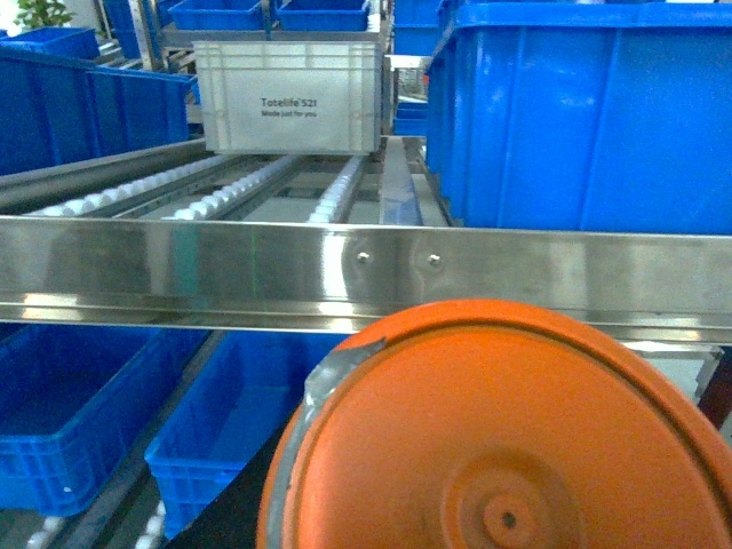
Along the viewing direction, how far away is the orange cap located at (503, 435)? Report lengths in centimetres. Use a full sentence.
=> From the viewpoint of this photo, the orange cap located at (503, 435) is 8.0 cm away.
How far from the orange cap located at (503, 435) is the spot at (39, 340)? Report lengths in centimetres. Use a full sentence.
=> As the crow flies, the spot at (39, 340) to the orange cap located at (503, 435) is 122.8 cm.
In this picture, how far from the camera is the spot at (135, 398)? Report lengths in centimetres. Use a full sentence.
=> The depth of the spot at (135, 398) is 89.5 cm.
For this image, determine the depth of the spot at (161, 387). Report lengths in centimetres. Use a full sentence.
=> The spot at (161, 387) lies at roughly 100.3 cm from the camera.
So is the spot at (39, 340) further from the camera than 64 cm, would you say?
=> yes
